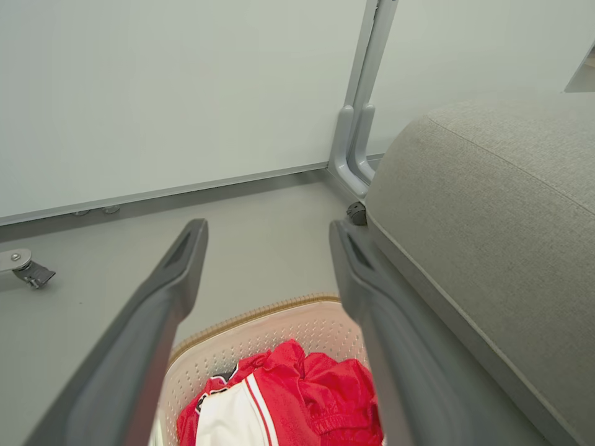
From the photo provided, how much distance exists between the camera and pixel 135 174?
1.979ft

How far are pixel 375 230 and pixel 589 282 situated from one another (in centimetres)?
32.4

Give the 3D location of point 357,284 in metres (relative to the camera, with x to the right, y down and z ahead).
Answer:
(0.016, 0.017, 0.087)

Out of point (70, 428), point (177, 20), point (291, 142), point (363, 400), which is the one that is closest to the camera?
point (70, 428)

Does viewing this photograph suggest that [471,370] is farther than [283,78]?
No

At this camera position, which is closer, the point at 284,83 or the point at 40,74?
the point at 40,74

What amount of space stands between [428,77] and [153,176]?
739 mm

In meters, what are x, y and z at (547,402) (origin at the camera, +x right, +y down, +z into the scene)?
(0.310, 0.224, 0.404)

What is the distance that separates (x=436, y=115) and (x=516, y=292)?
0.293m

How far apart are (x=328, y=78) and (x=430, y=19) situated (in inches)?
10.88

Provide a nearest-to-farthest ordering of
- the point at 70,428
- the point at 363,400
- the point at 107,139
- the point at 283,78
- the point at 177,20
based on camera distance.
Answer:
the point at 70,428
the point at 363,400
the point at 177,20
the point at 107,139
the point at 283,78

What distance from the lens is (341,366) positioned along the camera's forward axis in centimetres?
43.0

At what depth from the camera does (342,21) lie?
0.616m

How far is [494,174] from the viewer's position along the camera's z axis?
42.8 centimetres

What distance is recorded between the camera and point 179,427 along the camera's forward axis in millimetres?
353

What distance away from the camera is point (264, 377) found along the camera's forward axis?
399mm

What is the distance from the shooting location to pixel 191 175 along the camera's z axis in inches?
26.46

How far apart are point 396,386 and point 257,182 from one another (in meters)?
0.828

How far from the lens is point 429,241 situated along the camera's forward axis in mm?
512

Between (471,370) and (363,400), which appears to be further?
(471,370)

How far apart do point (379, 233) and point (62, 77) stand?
63.0 cm

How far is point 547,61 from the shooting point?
1014mm

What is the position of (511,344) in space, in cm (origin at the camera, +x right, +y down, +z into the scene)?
(27.9, 16.0, 42.9)
